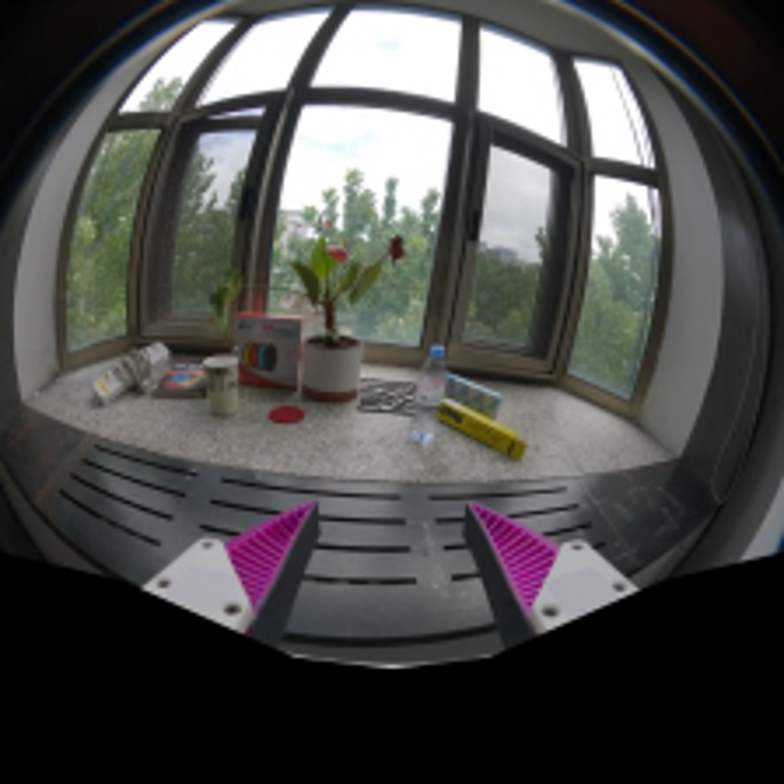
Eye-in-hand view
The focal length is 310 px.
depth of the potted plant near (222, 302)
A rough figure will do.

72 cm

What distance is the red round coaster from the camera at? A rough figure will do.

72 cm

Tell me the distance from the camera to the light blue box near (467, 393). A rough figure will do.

86 cm

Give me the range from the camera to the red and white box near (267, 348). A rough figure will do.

82 cm

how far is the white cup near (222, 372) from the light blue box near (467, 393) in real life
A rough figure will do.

65 cm

